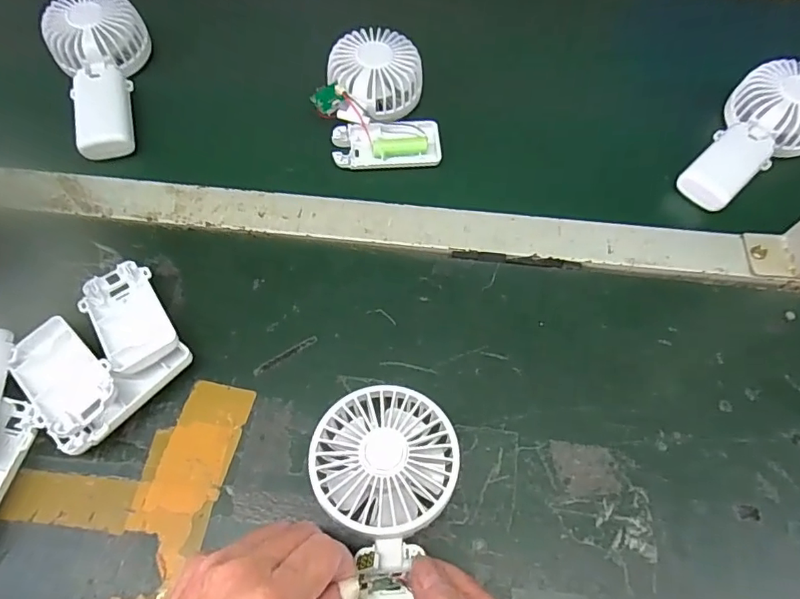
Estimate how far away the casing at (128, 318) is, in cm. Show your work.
Edges: (106, 274), (153, 364)
Physical span ≈ 7.5 cm
Span in the image = √((153 − 106)² + (364 − 274)²) = 102 px
Focal length ≈ 520 px
Depth = focal length × physical span ÷ span in the image = 520 × 7.5 ÷ 102 = 38.2 cm
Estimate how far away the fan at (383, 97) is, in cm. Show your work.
Edges: (375, 27), (375, 169)
Physical span ≈ 12.8 cm
Span in the image = 169 − 27 = 142 px
Depth = focal length × physical span ÷ span in the image = 520 × 12.8 ÷ 142 = 46.9 cm
